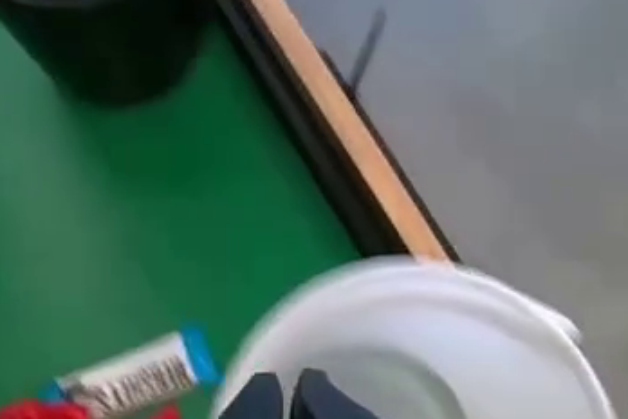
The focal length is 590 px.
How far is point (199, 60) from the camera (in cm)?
37.6
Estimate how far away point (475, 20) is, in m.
1.370
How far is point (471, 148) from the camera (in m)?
1.301
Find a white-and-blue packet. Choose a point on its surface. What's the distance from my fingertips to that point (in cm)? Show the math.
Where the fingertips would meet: at (293, 398), depth ≈ 10.9 cm
White-and-blue packet: at (132, 374), depth ≈ 32.5 cm
Ahead = object depth - fingertip depth = 32.5 - 10.9 = 21.6 cm
Right of the fingertips ≈ -6.8 cm
Down from the fingertips ≈ 2.3 cm
Distance = √(ahead² + right² + down²) = √(21.6² + (-6.8)² + 2.3²) = 22.8 cm
